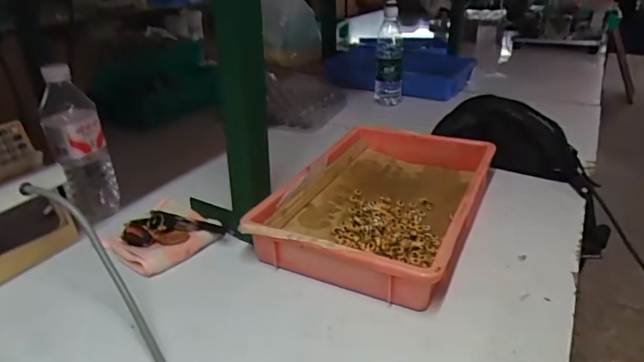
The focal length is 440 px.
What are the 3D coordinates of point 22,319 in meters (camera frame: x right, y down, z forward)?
(-0.322, 0.149, 0.478)

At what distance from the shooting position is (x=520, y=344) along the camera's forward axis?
17.23 inches

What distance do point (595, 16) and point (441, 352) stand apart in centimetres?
184.2

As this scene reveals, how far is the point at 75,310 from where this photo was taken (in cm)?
49.9

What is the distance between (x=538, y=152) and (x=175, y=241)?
0.59 m

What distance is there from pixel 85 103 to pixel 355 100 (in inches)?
27.03

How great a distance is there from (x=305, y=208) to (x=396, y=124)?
1.920 ft

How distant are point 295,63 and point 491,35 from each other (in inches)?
38.50

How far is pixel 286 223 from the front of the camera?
597 mm

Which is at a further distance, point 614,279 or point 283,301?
point 614,279

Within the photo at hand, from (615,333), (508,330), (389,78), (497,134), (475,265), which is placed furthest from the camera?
(615,333)

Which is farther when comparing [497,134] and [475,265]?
[497,134]

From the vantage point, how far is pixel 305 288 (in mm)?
519

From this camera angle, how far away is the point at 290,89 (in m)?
1.16

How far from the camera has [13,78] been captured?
0.67 meters

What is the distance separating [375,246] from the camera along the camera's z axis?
1.808 ft

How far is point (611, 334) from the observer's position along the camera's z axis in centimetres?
141.4

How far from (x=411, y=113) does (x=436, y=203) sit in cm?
52.5

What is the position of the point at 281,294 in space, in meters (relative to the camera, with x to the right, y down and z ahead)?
(-0.046, 0.131, 0.510)

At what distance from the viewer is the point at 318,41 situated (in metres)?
1.54

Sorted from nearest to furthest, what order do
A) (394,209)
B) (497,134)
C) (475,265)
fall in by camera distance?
(475,265)
(394,209)
(497,134)

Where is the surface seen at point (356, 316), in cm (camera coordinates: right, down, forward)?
(3.7, 14.6, 48.0)
